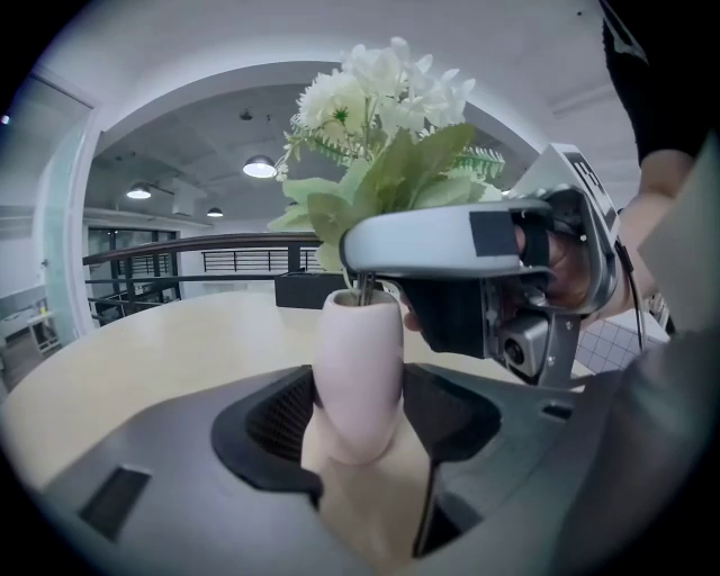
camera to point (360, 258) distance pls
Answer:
Around 0.074m.
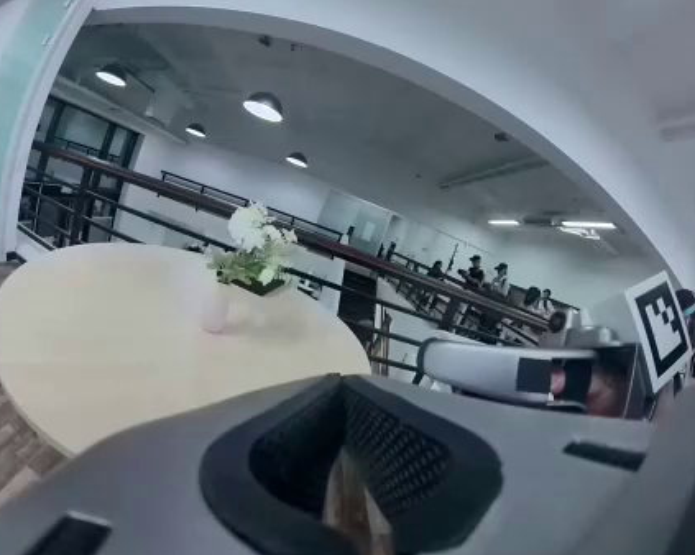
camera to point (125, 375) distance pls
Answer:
Around 0.314m.
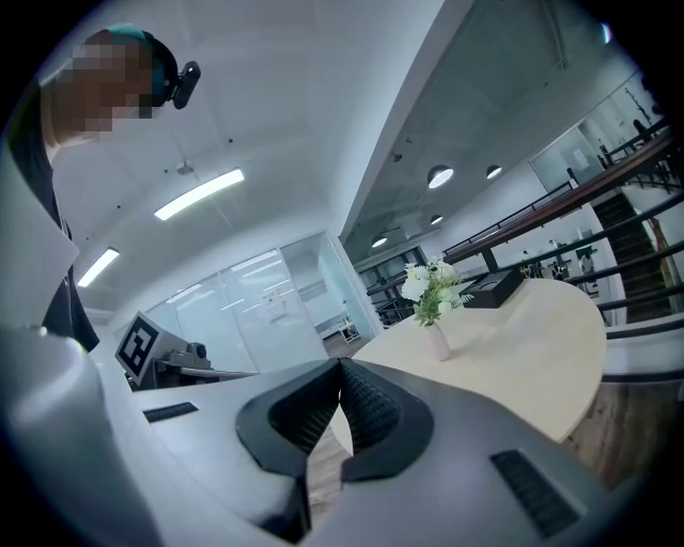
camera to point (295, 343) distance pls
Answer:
Around 2.358m.
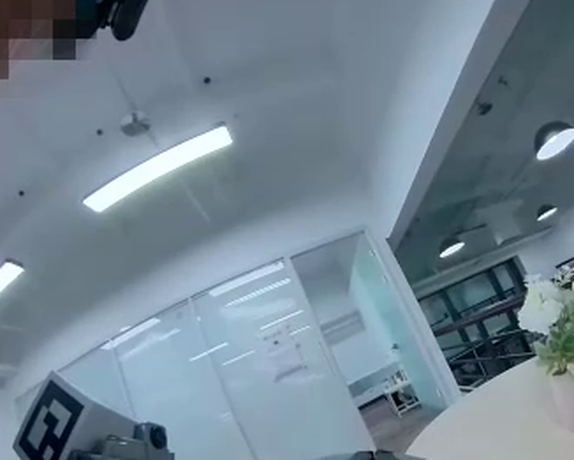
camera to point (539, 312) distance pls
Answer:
Around 0.293m.
